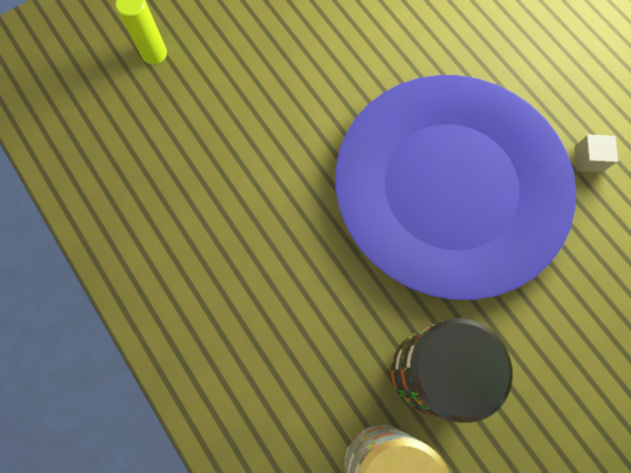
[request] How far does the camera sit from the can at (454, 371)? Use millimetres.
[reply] Approx. 376 millimetres.
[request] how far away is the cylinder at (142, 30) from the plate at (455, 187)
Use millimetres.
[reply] Approx. 348 millimetres.
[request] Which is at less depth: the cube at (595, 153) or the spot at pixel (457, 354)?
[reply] The spot at pixel (457, 354).
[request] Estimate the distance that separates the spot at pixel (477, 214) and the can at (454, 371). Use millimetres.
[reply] Approx. 196 millimetres.
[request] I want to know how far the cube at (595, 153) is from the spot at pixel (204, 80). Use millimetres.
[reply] Approx. 407 millimetres.
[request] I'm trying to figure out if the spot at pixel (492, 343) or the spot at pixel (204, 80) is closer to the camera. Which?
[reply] The spot at pixel (492, 343).
